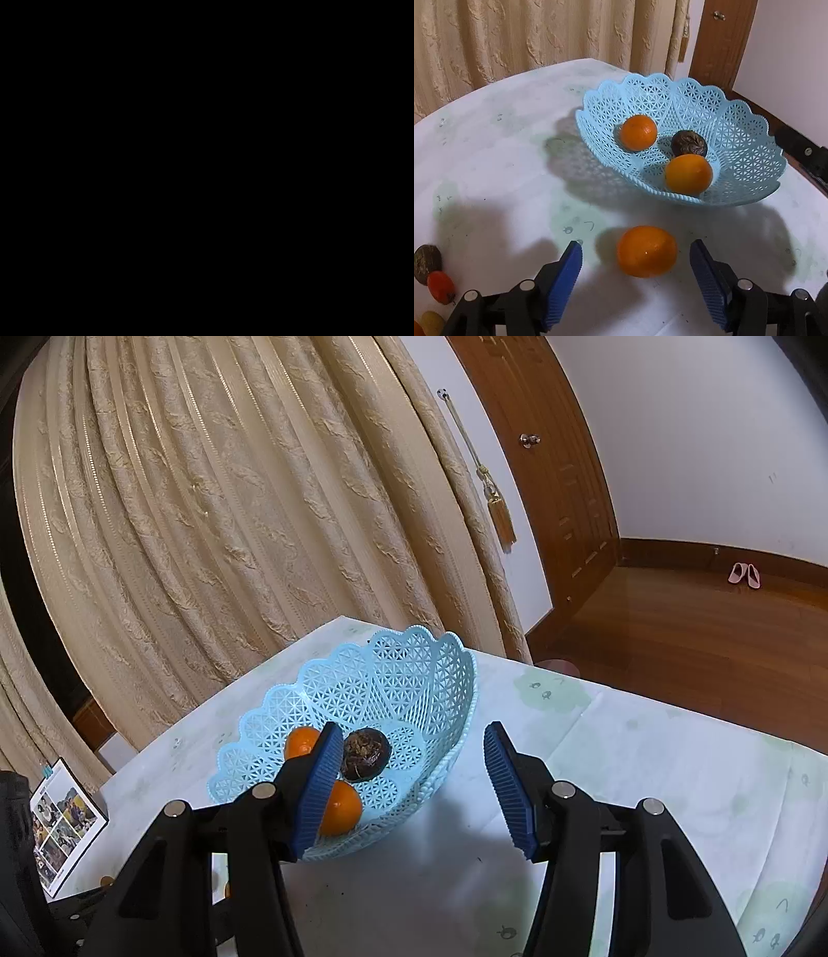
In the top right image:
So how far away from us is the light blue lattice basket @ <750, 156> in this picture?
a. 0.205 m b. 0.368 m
a. 0.205 m
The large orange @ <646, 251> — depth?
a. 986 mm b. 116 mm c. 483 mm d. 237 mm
b. 116 mm
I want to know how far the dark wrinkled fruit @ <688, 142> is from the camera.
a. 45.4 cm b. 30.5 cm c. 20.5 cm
c. 20.5 cm
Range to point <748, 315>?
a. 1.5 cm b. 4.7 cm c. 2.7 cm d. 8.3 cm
b. 4.7 cm
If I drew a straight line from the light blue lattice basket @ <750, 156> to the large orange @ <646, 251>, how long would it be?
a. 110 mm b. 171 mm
b. 171 mm
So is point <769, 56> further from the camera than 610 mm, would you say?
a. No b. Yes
b. Yes
